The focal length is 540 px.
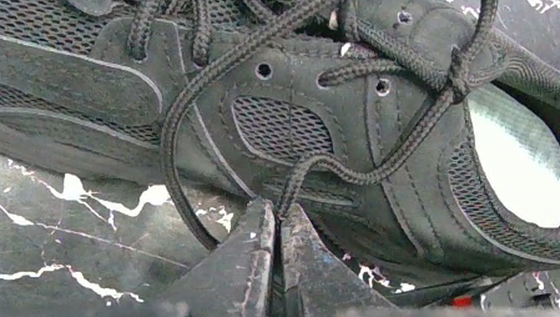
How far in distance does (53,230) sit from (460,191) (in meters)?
0.134

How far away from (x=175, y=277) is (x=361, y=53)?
11.6 centimetres

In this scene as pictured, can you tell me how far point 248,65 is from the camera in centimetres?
13.2

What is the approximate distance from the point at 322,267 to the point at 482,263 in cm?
10.0

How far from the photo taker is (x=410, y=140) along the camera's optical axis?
13.8cm

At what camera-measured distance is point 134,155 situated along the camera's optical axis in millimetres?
152

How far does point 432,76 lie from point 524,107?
8.3 cm

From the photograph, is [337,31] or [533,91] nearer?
[337,31]

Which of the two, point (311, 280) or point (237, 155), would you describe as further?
point (237, 155)

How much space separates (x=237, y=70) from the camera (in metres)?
0.133

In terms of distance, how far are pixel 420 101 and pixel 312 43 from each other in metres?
0.032

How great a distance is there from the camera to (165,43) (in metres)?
0.130

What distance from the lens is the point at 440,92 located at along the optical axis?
5.25 inches

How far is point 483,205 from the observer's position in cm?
15.4

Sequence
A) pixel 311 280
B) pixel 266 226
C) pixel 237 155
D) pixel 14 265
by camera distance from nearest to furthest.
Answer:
pixel 311 280
pixel 266 226
pixel 237 155
pixel 14 265

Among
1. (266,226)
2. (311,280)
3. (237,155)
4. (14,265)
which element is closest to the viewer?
(311,280)

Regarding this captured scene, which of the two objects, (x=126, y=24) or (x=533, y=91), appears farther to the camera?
(x=533, y=91)

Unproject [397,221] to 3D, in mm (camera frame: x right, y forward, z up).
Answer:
(33, 154, -18)

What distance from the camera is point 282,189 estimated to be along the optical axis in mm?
154

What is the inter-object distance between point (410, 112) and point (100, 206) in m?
0.115

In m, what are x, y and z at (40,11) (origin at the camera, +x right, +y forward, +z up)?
(-0.056, 0.126, 0.034)

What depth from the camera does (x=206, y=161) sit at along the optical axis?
0.148m

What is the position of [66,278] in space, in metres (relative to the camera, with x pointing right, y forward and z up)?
(-0.073, 0.187, -0.041)
